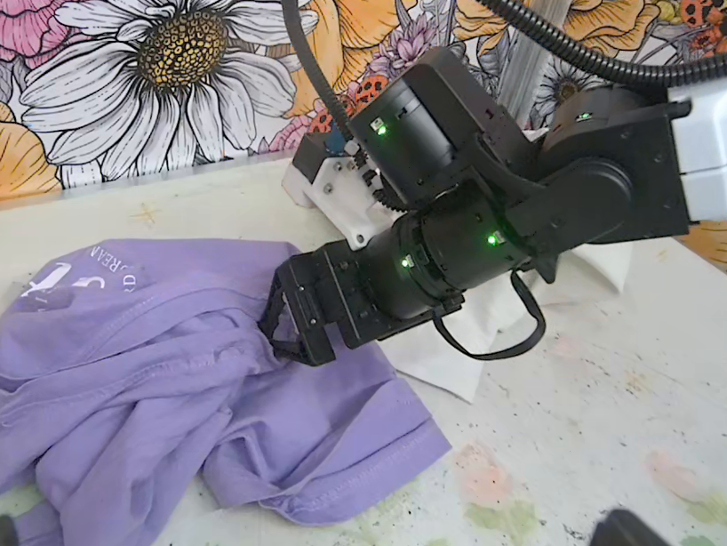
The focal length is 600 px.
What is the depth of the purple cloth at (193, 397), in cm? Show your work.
Real size ≈ 20.0 cm
Edges: (148, 240), (224, 505)
Size in pixels = √((224 - 148)² + (505 - 240)²) = 276 px
Distance from the camera = focal length · real size / size in pixels = 600 · 20.0 / 276 = 43.5 cm
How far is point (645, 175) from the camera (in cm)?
27.7
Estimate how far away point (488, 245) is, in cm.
32.9
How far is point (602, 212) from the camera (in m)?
0.28
